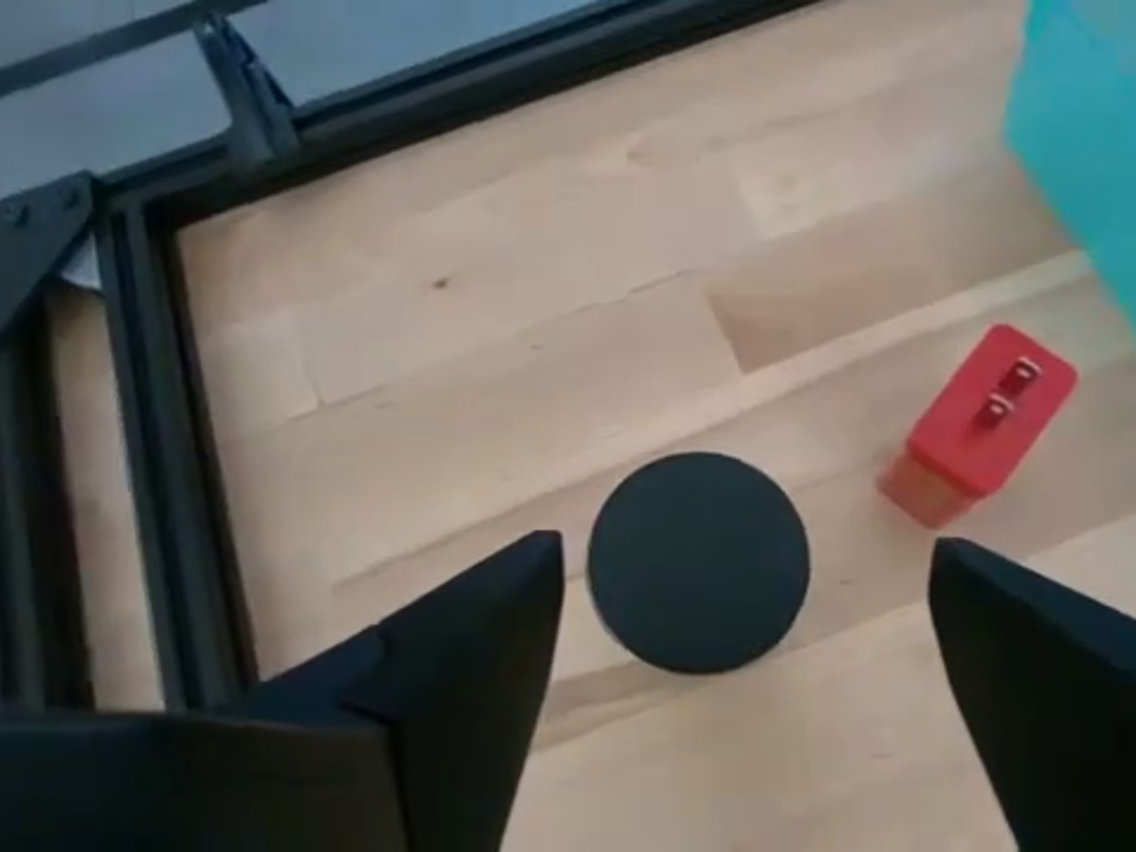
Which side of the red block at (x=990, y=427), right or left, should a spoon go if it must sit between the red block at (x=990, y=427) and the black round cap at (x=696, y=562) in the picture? Left.
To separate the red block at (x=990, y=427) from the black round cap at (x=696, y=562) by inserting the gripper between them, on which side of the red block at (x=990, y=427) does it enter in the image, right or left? Left.
